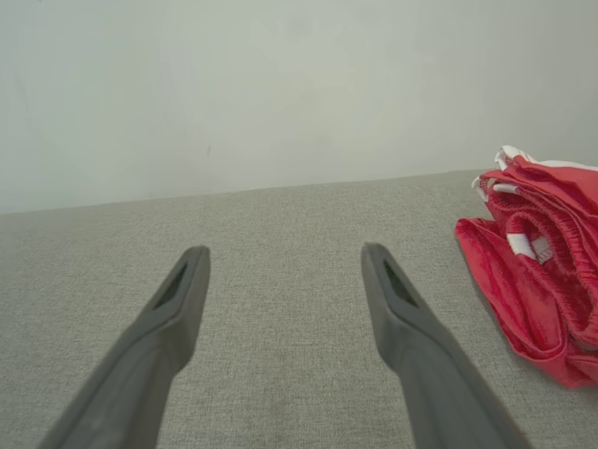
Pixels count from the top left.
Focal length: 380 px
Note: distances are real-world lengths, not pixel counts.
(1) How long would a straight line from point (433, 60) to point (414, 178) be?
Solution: 21.0 cm.
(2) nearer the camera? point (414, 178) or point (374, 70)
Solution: Point (414, 178).
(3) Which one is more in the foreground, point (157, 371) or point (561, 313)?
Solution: Point (157, 371).
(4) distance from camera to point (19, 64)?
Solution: 56.8 cm.
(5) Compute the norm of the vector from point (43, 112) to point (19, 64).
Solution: 7.1 cm.
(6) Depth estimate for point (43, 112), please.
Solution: 60.0 cm.
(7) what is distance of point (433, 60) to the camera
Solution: 55.0 cm.
